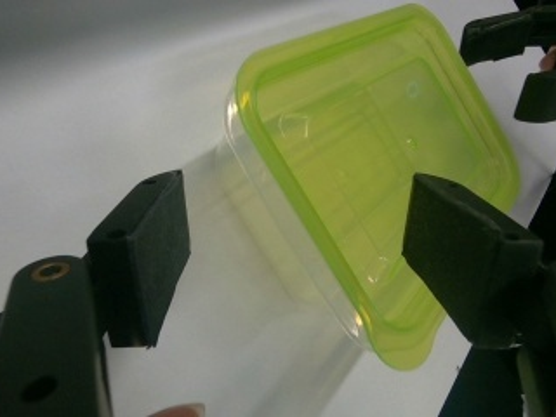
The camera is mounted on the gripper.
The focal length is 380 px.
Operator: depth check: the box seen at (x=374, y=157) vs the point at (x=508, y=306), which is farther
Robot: The box seen at (x=374, y=157), I'd say.
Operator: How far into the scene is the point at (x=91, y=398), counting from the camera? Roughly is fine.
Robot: 0.04 m from the camera.
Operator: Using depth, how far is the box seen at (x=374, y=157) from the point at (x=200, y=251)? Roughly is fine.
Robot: I'd say 0.11 m.
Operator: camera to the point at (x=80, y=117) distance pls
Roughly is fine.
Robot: I'd estimate 0.13 m.
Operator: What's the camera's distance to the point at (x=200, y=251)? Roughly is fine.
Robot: The point at (x=200, y=251) sits about 0.14 m away.
